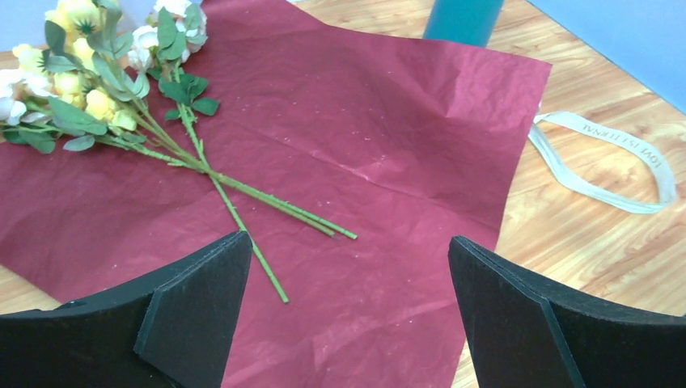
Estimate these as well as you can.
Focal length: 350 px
Measure the gap from the fingertips to the paper seen at column 370, row 124.
Answer: approx. 34.2 centimetres
